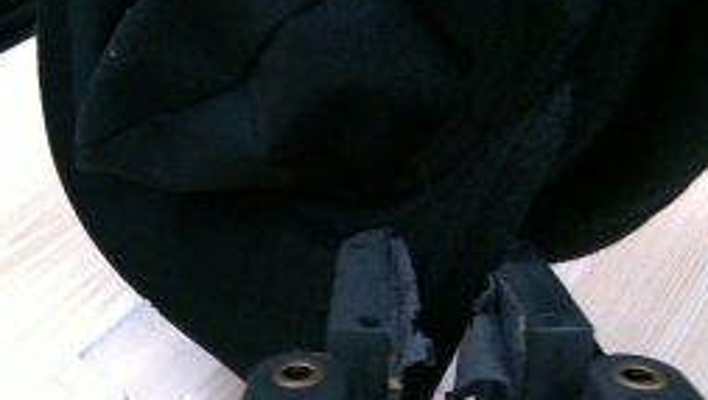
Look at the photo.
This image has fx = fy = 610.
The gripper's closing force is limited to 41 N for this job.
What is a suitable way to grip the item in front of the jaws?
Pinch a fold gently but firmly.
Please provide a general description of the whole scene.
A dark, soft fabric item with several folds fills most of the view and rests on a pale surface that resembles light wood. Two dark gripper jaws with worn, ragged padding extend from the bottom edge toward the fabric. The fabric is dimly lit, while the surface around it appears bright.
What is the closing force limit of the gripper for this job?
41 N
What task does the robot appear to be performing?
Handling or picking up dark fabric.
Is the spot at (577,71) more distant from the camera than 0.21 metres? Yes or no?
No
